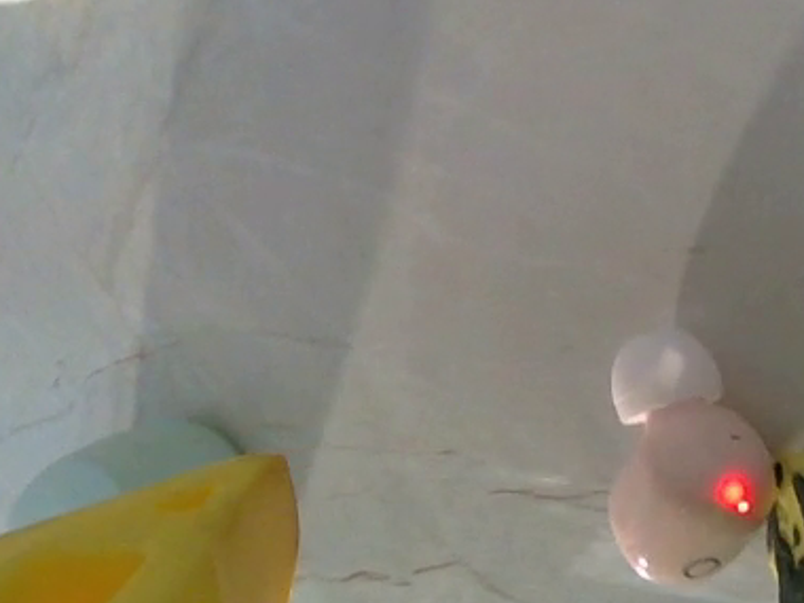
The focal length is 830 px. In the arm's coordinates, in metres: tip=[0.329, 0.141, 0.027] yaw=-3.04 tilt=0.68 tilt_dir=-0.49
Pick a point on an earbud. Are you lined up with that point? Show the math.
Earbud: pixel (692, 494)
Where the gripper would land if lowered straight down: (604, 444)
Offset right in the image ~ 0.016 m
Offset up in the image ~ 0.001 m
Image right, in the arm's axes = (cos(yaw), sin(yaw)) = (cos(-3.04), sin(-3.04)) = (-0.995, -0.101)
Image up, in the arm's axes = (-sin(yaw), cos(yaw)) = (0.101, -0.995)
Move = offset right * image right + offset up * image up = 0.016 * (-0.995, -0.101) + 0.001 * (0.101, -0.995) = (-0.016, -0.003) m
Target = tip + move = (0.329, 0.141) + (-0.016, -0.003) = (0.313, 0.138) m
Length of the move = sqrt((-0.016)**2 + (-0.003)**2) = 0.016 m
Lined up (within 0.02 m)? 0.016 < 0.02, so yes
